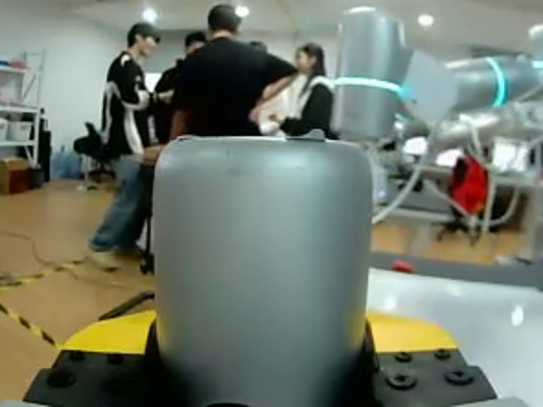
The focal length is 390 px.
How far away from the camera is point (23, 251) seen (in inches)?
93.01

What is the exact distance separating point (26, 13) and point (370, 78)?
5.18 m

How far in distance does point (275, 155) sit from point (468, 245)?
13.946 ft

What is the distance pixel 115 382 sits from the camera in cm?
7.1

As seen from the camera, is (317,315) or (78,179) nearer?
(317,315)

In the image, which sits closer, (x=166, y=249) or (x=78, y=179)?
(x=166, y=249)

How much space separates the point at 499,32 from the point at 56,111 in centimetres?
586.2

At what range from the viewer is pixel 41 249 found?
2.49m

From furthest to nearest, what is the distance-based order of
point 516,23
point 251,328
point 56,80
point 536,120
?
point 56,80 → point 516,23 → point 536,120 → point 251,328

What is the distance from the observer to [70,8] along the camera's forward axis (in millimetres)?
4372

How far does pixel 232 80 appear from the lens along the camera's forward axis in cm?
176.5

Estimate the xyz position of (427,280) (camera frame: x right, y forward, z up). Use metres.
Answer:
(0.297, 0.697, -0.155)

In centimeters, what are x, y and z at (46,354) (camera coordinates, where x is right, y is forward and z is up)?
(-94.5, 138.9, -68.3)

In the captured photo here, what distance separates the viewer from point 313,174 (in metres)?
0.08

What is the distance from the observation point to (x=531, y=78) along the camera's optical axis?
632 mm

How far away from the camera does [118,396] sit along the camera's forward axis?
6.7 centimetres

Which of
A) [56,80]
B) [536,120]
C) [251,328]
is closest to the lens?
[251,328]

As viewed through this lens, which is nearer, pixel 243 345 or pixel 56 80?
pixel 243 345

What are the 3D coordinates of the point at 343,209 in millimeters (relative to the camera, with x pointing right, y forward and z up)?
(15, 80, -1)

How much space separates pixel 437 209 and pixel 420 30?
3.64 m

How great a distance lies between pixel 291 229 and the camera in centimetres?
7.5

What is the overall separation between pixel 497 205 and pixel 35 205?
17.384ft

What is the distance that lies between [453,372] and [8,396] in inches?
61.32
